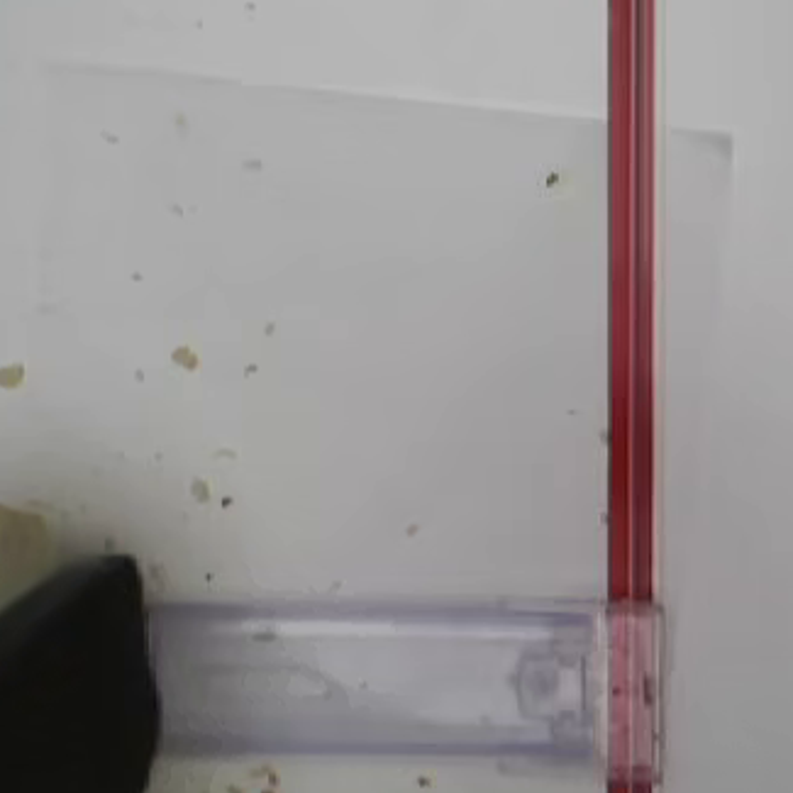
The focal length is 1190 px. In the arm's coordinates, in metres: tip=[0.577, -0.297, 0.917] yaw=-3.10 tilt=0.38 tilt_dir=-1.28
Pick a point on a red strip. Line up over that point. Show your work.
Red strip: pixel (628, 516)
Going straight down, the gripper lands at: (619, 459)
Gap right in the picture ≈ 0.001 m
Gap up in the picture ≈ -0.012 m
Picture right, in the arm's axes = (cos(yaw), sin(yaw)) = (cos(-3.10), sin(-3.10)) = (-0.999, -0.042)
Picture up, in the arm's axes = (-sin(yaw), cos(yaw)) = (0.042, -0.999)
Move = gap right × picture right + gap up × picture up = 0.001 × (-0.999, -0.042) + (-0.012) × (0.042, -0.999) = (-0.002, 0.012) m
Target = tip + move = (0.577, -0.297) + (-0.002, 0.012) = (0.575, -0.285) m
Length of the move = √((-0.002)² + 0.012²) = 0.012 m
Lined up before moving (within 0.02 m)? 0.012 < 0.02, so yes
